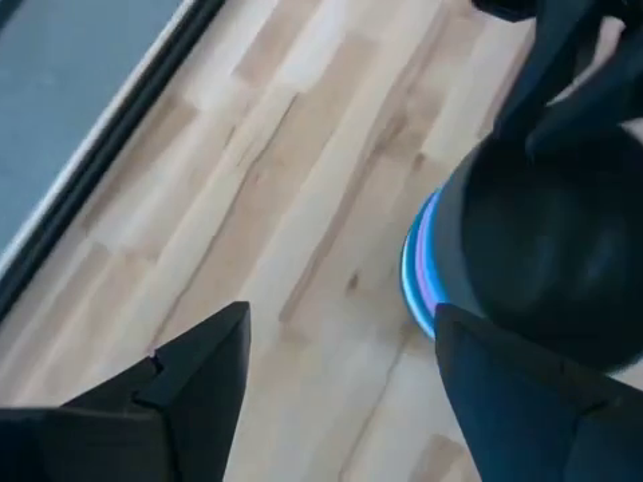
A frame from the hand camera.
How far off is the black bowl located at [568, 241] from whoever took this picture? 27.9 centimetres
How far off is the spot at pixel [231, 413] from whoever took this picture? 8.7 centimetres
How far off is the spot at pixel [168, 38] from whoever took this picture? 47.6 centimetres
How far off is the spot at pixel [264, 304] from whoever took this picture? 43.1 centimetres
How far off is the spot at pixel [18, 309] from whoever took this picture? 41.8 centimetres
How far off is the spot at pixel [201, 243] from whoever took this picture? 44.1 centimetres
